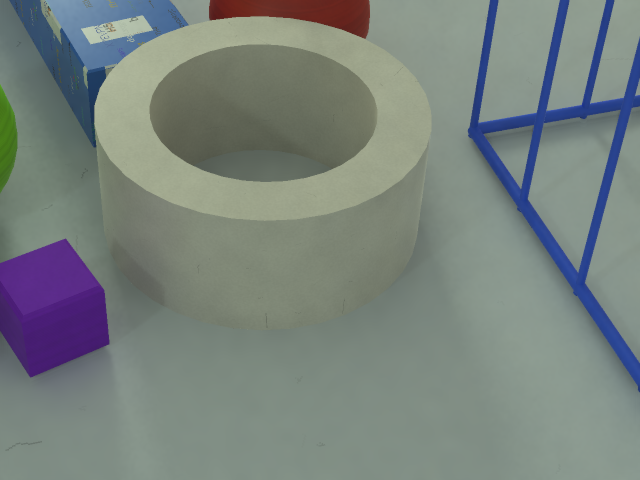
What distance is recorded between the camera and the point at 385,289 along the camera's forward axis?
426mm

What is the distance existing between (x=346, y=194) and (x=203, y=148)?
3.84 inches

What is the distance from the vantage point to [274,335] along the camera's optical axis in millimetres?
409

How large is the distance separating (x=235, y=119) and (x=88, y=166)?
0.06m

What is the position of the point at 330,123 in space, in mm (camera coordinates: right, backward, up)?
(4, -460, 43)

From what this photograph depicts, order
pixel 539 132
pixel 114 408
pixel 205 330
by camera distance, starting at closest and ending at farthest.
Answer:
1. pixel 114 408
2. pixel 205 330
3. pixel 539 132

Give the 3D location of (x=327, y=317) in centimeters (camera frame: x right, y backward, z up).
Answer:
(0.2, -41.4, -2.6)

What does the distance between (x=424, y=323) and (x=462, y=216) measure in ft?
0.19

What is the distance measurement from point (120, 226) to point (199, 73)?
0.07 metres

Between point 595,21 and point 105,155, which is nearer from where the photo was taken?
point 105,155

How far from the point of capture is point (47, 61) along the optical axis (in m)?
0.51

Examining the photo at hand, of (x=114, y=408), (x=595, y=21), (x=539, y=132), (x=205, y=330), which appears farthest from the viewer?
(x=595, y=21)

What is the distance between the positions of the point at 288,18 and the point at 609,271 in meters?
0.15

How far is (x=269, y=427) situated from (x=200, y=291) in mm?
51

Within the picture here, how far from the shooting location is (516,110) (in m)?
0.51

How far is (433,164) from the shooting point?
478mm

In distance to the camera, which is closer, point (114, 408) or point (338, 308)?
point (114, 408)

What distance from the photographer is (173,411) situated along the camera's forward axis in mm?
384

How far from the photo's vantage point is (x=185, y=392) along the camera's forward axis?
0.39 meters

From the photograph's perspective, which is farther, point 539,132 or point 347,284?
point 539,132

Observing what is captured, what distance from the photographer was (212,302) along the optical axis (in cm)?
40.4

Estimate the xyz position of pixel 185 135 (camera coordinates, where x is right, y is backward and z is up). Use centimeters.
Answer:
(-4.9, -45.8, 3.8)

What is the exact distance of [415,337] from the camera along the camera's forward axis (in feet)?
1.35
